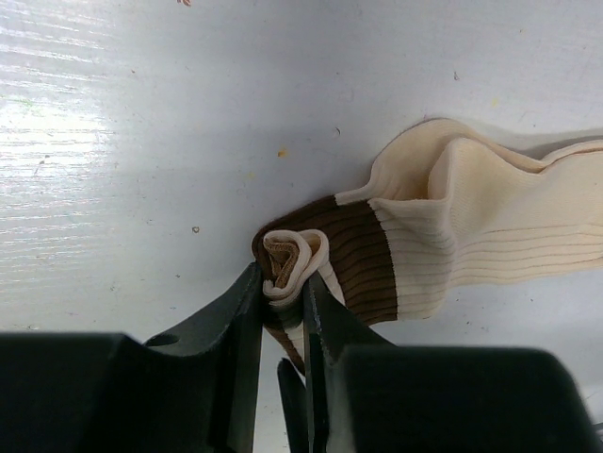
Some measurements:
[request] the spot at <127, 301> or the spot at <194, 43> nearer to camera
Reply in plain English.
[reply] The spot at <194, 43> is the nearer one.
[request] What depth would a depth sensor at the camera report for the spot at <171, 168>? Round it. Reply in plain English.
[reply] 13 cm, roughly.
[request] i need the depth for the spot at <67, 185>
Round it. Reply in plain English.
[reply] It's about 12 cm away.
[request] Is the spot at <154, 293> less than 10 cm from the camera?
[reply] No.
